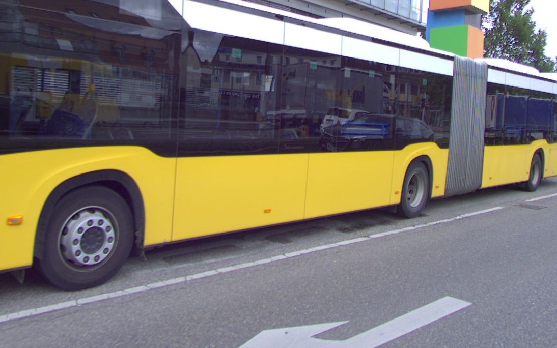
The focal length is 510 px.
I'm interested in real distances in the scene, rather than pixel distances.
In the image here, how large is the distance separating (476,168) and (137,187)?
25.6 ft

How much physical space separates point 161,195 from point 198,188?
47 centimetres

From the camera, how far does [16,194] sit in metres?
3.97

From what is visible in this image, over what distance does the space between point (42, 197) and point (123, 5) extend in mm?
1778

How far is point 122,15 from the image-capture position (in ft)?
14.5

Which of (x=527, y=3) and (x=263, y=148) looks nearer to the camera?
(x=263, y=148)

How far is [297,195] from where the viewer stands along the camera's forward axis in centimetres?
652

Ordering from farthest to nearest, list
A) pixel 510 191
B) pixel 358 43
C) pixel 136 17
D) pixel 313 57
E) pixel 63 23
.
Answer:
pixel 510 191 > pixel 358 43 > pixel 313 57 > pixel 136 17 > pixel 63 23

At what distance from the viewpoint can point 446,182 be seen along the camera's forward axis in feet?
31.2

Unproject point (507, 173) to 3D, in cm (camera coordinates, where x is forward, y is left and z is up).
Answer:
(1152, -500, 4)

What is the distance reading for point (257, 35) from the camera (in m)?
5.71

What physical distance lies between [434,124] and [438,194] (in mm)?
1235

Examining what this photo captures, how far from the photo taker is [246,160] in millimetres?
5767

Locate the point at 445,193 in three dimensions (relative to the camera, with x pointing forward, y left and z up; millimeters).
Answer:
(9696, -3085, -334)

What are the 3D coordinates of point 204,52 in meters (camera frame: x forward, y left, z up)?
(6.15, 0.92, 1.46)

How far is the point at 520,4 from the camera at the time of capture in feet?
121

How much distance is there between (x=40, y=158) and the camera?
4.06 meters

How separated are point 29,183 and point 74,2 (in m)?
1.51

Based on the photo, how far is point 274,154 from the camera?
6.11 metres

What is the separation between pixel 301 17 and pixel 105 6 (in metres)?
2.53

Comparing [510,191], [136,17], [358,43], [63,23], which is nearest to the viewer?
[63,23]

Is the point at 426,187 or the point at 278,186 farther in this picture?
the point at 426,187

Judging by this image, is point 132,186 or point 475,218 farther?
point 475,218
